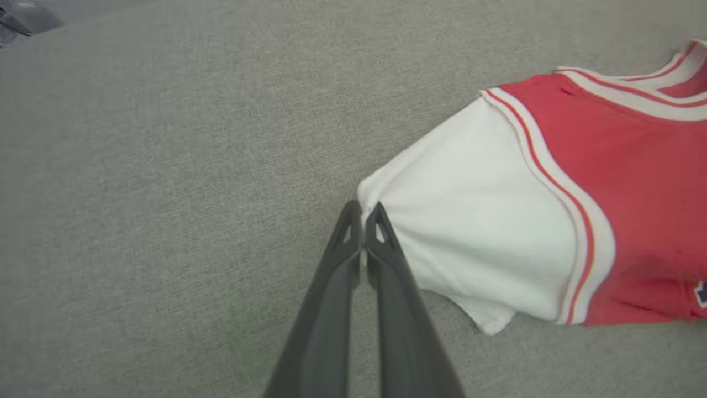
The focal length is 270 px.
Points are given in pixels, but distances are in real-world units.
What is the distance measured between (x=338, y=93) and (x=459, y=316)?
0.520 feet

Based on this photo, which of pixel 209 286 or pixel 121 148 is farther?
pixel 121 148

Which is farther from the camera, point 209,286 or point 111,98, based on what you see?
point 111,98

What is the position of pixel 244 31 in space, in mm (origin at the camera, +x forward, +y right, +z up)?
(198, -81, 119)

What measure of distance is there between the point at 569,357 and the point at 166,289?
0.767 ft

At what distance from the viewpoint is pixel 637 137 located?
185 mm

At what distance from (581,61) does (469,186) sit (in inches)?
6.48

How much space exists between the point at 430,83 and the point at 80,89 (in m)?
0.247

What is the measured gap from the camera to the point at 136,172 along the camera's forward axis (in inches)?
6.39

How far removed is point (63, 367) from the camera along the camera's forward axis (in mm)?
134

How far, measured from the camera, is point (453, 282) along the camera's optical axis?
142 millimetres

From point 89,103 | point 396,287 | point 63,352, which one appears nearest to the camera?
point 396,287

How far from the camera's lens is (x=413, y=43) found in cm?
20.1

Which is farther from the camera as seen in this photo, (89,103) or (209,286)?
(89,103)

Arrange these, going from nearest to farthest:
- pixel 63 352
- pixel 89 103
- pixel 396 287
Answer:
pixel 396 287, pixel 63 352, pixel 89 103

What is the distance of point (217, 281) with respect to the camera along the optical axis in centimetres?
14.7

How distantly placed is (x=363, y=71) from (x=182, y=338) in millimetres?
197

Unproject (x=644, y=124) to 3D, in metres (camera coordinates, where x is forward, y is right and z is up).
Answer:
(0.190, 0.217, 0.049)

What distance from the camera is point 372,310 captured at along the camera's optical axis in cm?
14.8

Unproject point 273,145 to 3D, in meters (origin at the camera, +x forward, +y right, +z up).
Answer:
(0.170, -0.050, 0.029)

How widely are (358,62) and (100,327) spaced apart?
0.225 m

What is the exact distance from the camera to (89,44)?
0.194m

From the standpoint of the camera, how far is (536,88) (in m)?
0.196
